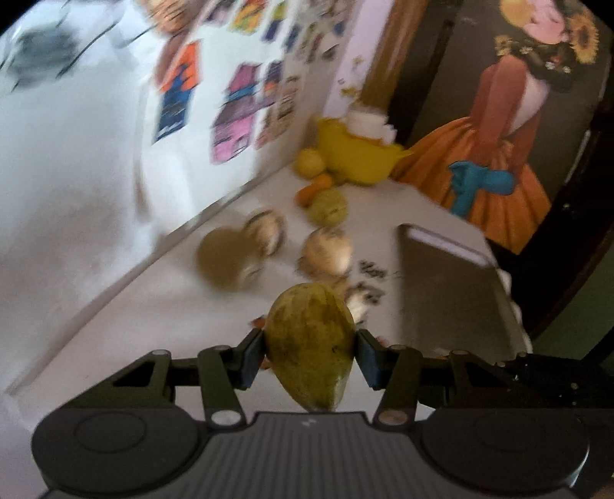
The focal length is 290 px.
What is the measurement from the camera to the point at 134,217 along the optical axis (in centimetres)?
19.4

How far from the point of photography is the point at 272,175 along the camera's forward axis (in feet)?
1.545

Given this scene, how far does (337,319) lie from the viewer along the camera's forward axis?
0.449 ft

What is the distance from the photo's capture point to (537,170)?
0.699 meters

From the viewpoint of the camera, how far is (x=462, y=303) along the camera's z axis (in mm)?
355

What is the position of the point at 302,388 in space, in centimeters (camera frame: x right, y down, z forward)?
(-0.3, 5.9, 12.9)

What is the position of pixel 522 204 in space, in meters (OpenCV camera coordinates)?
(0.757, -0.219, 0.784)

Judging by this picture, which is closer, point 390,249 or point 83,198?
point 83,198

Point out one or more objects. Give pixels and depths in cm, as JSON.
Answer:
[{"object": "tabletop", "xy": [173, 326], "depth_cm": 19.9}, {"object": "mango", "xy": [310, 346], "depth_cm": 12.8}]

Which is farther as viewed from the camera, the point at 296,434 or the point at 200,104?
the point at 200,104

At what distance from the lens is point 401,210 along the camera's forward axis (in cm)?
54.0

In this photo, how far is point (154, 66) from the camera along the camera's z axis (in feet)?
0.433

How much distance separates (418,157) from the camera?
83.3 centimetres

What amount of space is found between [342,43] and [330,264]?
531 mm

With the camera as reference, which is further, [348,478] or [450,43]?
[450,43]

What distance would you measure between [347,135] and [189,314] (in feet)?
1.567

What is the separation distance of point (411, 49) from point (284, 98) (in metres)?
0.625

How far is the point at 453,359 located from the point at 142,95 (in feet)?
0.737
